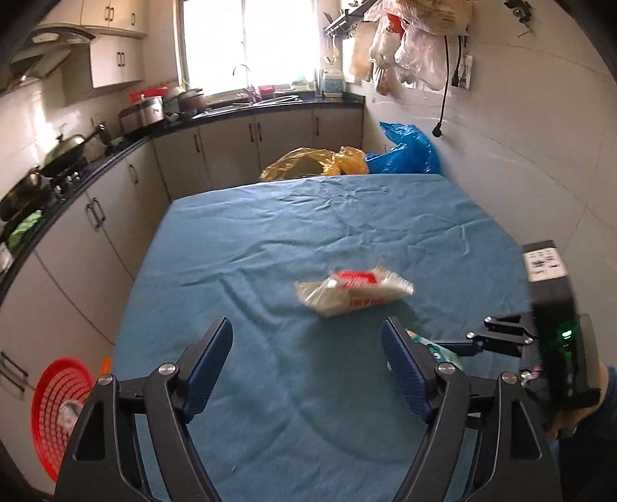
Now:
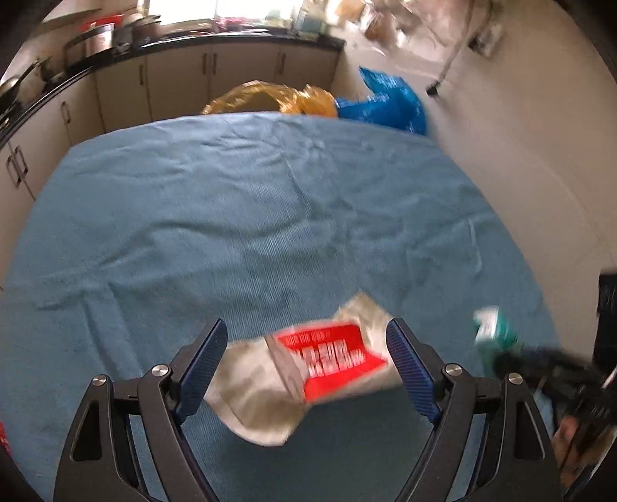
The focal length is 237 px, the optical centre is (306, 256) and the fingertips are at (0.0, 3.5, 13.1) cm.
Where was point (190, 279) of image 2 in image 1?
[288, 263]
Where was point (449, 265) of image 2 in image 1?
[441, 252]
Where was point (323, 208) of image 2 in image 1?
[356, 229]
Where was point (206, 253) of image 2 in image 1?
[295, 252]
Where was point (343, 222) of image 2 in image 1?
[368, 235]
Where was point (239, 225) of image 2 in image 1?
[310, 240]
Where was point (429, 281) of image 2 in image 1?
[423, 260]
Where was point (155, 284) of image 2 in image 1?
[268, 267]
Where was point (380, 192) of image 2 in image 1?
[393, 216]
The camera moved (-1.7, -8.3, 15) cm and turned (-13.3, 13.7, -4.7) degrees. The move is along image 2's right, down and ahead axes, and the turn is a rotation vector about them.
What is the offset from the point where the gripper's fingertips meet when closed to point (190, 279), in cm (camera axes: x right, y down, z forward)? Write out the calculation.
Same point in image 1: (288, 263)
Lens distortion: small
Corrected for the turn = (288, 263) rotated by (13.3, -13.7, 4.7) degrees = (229, 202)
Disparity in y = 202 - 279 = -77 px
Pixels from centre = 202 - 256 = -54 px
Depth = (focal length * move down - pixels from centre * move ahead) / disparity = (237 * (-8.3) - (-54) * 15) / (-77) = (-1967.1 - (-810)) / (-77) = -1157.1 / (-77) = 15.0 cm
Right of the camera ~ -8.0 cm
Down from the camera ~ 1.6 cm
From the fingertips = (right, down, depth) - fingertips = (-8.0, 1.6, 15.0) - (0.0, 3.5, 13.1) = (-8.0, -1.9, 1.9) cm
Would the fingertips close on that exact spot? no
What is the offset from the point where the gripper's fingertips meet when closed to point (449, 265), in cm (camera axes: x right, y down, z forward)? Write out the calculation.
Same point in image 1: (441, 252)
Lens distortion: large, but it has little effect on this depth
Corrected for the turn = (441, 252) rotated by (13.3, -13.7, 4.7) degrees = (378, 207)
Disparity in x = 378 - 449 = -71 px
Pixels from centre = 378 - 306 = 72 px
Depth = (focal length * move right - pixels from centre * move ahead) / disparity = (237 * (-1.7) - 72 * 15) / (-71) = (-402.9 - 1080) / (-71) = -1482.9 / (-71) = 20.9 cm
Right of the camera ~ 14.5 cm
Down from the camera ~ 0.9 cm
From the fingertips = (right, down, depth) - fingertips = (14.5, 0.9, 20.9) - (0.0, 3.5, 13.1) = (14.5, -2.6, 7.8) cm
Would the fingertips close on that exact spot? no
